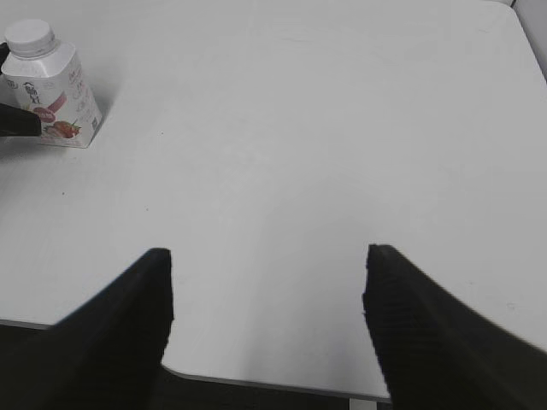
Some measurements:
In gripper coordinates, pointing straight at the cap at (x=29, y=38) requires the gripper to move up.
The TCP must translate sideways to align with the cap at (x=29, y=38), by 20.4 centimeters to the left.
